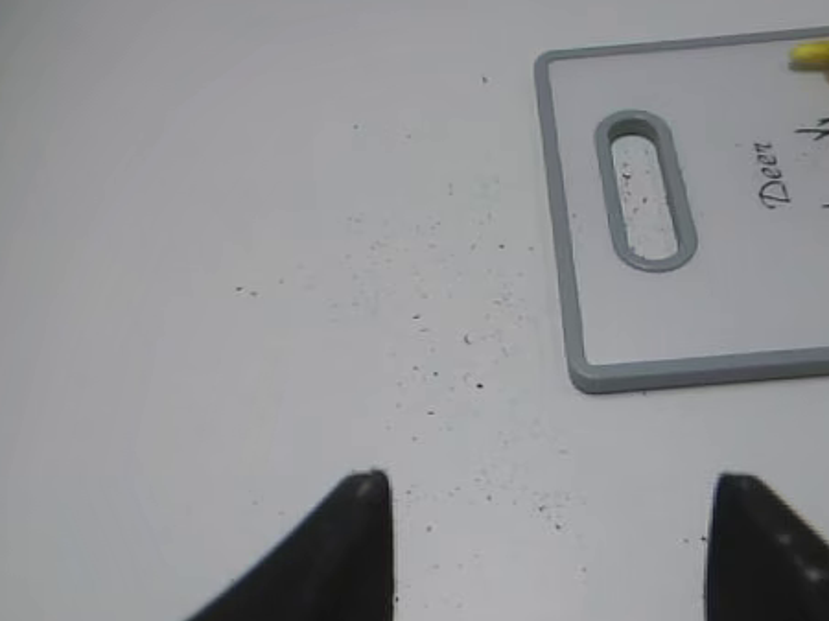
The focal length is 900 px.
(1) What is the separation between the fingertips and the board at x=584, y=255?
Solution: about 12.1 inches
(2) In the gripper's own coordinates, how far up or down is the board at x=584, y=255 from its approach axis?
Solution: down: 2.2 inches
